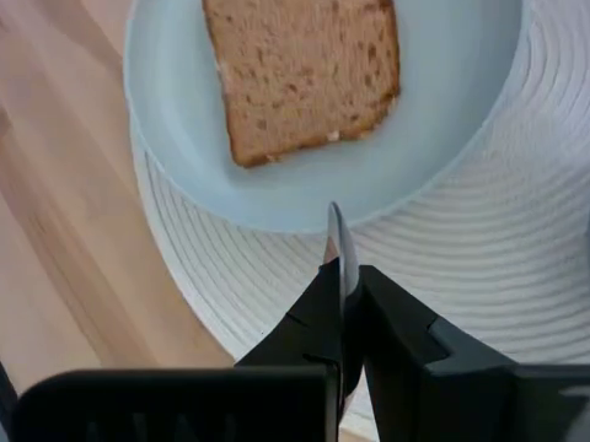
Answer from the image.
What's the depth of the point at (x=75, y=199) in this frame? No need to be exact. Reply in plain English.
It's 11 inches away.
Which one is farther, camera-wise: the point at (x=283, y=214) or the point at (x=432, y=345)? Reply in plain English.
The point at (x=283, y=214) is farther.
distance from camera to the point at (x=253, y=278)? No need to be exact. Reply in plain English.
It's roughly 9 inches from the lens.
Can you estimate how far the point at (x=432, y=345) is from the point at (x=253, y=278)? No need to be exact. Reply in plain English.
Around 6 inches, point to point.
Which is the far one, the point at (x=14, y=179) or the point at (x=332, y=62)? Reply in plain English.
The point at (x=14, y=179) is more distant.
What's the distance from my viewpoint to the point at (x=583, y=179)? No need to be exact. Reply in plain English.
Around 7 inches.
